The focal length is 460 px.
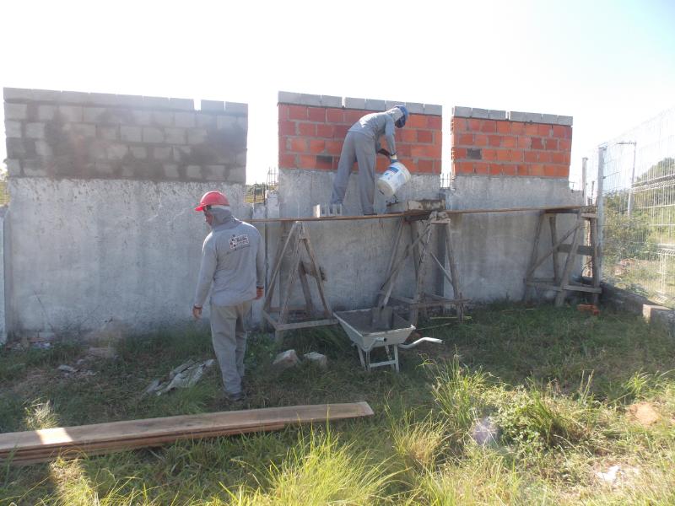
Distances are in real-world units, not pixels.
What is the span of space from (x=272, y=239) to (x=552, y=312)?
3.70m

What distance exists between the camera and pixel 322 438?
10.5ft

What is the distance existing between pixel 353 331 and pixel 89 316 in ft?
10.1

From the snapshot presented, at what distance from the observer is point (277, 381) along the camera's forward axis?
4223 mm

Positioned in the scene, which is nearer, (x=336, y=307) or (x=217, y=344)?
(x=217, y=344)

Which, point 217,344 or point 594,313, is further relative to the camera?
point 594,313

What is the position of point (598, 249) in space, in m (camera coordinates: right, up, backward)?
(3.61, 0.05, -6.40)

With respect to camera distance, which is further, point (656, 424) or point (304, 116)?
point (304, 116)

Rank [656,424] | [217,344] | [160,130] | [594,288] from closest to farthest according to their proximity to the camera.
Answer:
[656,424] → [217,344] → [160,130] → [594,288]

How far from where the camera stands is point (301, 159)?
5.65 m

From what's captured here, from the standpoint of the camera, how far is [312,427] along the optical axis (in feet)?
10.9

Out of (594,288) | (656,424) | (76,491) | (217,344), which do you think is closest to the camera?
(76,491)

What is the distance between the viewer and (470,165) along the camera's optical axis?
20.7 feet

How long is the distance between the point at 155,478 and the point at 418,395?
2080 millimetres

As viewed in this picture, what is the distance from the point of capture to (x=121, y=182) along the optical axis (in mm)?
5215

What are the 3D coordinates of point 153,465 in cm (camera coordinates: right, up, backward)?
(-120, -139, -302)

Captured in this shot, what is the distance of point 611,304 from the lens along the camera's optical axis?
6211 millimetres

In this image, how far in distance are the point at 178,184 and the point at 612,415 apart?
15.6 ft

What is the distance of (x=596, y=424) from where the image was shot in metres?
3.34

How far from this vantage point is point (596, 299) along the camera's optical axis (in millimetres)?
6363

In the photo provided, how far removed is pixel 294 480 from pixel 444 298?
3.78 metres

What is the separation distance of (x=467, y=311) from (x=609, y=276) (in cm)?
266

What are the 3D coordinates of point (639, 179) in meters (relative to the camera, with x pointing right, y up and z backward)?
(4.14, 1.01, -6.35)
